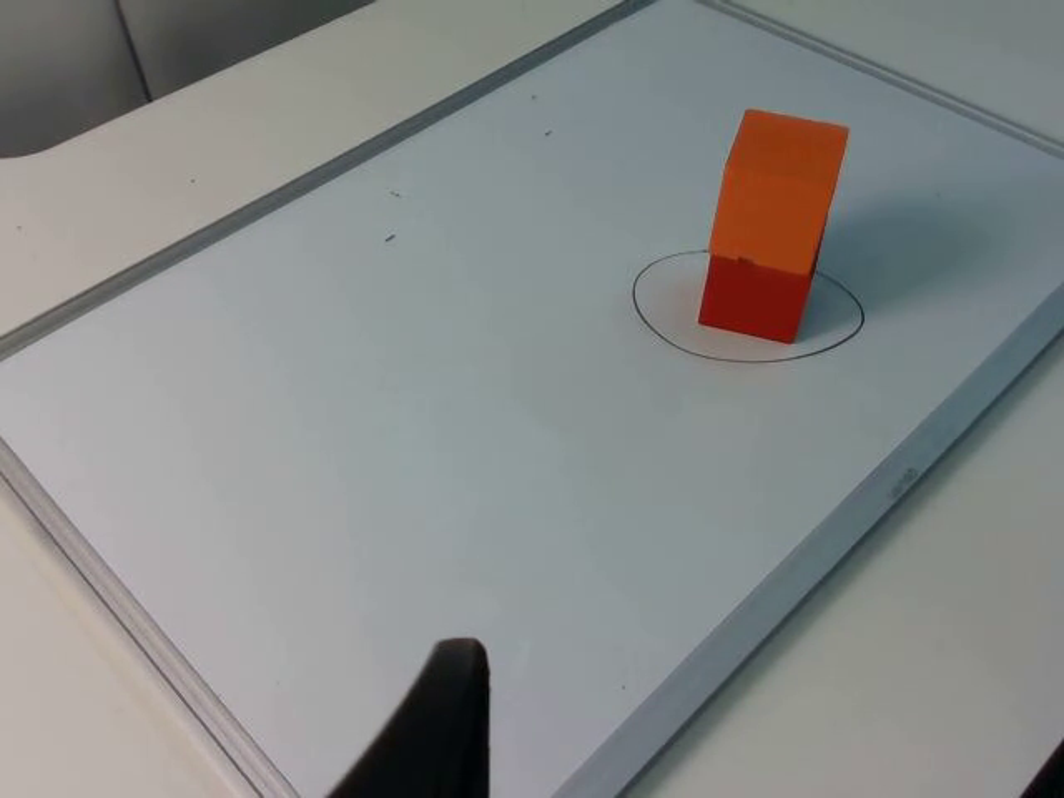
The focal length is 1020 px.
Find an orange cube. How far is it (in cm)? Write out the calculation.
Location: (780, 187)
Opposite edges: (741, 333), (795, 117)
Span in the image = sqrt((795 - 741)**2 + (333 - 117)**2) = 223 px
Real span ~ 11.0 cm
Depth = focal length * real span / span in the image = 1020 * 11.0 / 223 = 50.3 cm
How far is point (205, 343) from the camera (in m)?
0.55
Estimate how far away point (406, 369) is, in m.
0.53
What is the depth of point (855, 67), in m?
0.71
